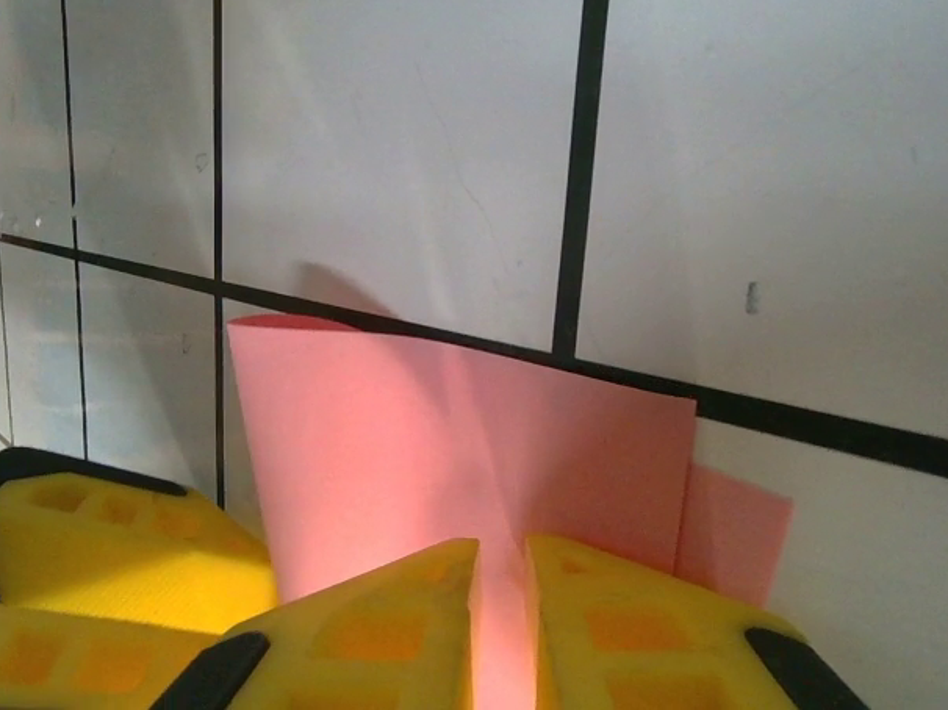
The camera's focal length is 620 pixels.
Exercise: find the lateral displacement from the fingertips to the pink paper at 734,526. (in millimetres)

right 28

